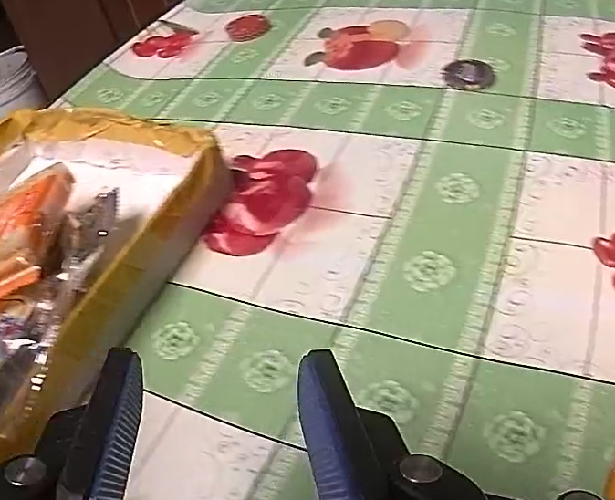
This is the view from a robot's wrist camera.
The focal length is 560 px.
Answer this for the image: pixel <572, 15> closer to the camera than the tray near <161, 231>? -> no
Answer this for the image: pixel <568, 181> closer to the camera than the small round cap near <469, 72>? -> yes
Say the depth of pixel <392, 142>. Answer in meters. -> 0.324m
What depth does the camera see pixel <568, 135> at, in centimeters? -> 29.9cm
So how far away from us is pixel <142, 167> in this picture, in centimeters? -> 34.0cm
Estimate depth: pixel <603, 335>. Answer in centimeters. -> 20.9cm
